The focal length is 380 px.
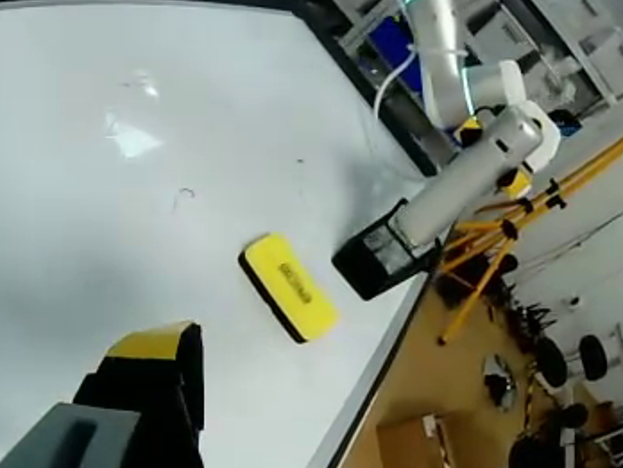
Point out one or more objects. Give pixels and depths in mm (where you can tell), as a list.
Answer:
- whiteboard [51, 142]
- eraser [285, 287]: 371 mm

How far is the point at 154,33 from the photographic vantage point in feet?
1.438

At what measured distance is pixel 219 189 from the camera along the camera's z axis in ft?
1.343

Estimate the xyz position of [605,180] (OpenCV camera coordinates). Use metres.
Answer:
(1.926, -0.295, 1.927)

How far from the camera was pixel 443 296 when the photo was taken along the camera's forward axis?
2073 mm

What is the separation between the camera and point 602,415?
2565 millimetres

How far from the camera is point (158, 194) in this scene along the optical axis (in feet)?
1.164

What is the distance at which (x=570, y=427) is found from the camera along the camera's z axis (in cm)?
113.2

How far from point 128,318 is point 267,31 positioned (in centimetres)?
57.6

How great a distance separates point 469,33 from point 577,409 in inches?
73.33

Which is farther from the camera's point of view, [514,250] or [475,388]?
[514,250]

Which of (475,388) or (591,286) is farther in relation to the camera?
(591,286)

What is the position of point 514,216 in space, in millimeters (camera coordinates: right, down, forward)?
(1204, -81, 2026)

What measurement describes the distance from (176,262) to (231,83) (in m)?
0.291

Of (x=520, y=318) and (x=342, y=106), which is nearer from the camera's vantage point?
(x=342, y=106)

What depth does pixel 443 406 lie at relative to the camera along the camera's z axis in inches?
62.19

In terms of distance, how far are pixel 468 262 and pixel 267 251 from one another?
2.137 m

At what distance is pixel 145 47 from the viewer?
1.372 feet
